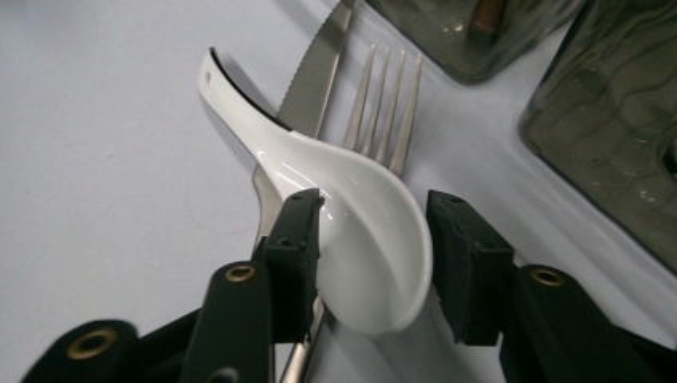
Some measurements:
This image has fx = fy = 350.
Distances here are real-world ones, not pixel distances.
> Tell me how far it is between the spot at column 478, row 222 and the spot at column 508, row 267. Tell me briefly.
Just about 1.3 cm.
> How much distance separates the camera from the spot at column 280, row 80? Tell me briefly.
14.5 cm, roughly.
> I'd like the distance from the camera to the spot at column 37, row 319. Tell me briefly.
12.2 cm, roughly.
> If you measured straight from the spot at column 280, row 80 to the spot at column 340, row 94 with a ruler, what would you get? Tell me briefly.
The distance is about 2.8 cm.
